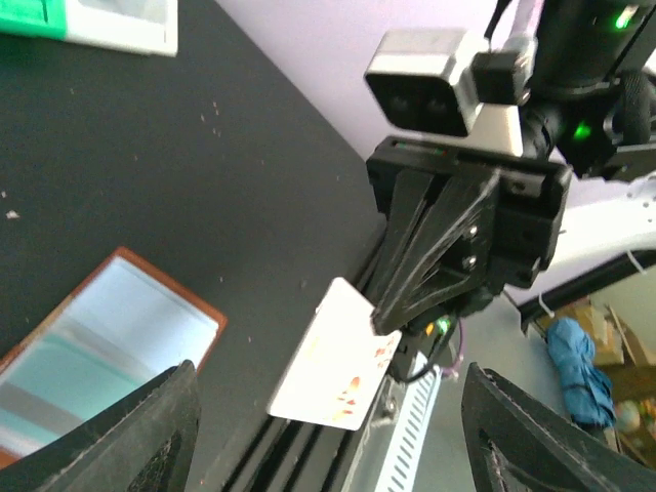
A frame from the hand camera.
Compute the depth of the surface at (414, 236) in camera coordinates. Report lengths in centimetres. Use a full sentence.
Relative to the camera, the surface at (414, 236) sits at a depth of 18.8 centimetres.
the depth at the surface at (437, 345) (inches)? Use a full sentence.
The camera is separated from the surface at (437, 345) by 20.1 inches.
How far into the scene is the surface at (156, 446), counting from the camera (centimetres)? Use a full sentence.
The estimated depth of the surface at (156, 446) from the camera is 7.4 centimetres.
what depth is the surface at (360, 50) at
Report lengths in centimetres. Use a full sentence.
The distance from the camera to the surface at (360, 50) is 67.3 centimetres.
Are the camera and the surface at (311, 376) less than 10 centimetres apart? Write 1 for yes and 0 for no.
0
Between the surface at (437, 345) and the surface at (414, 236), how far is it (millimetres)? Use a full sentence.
The segment joining the surface at (414, 236) and the surface at (437, 345) has a length of 361 millimetres.
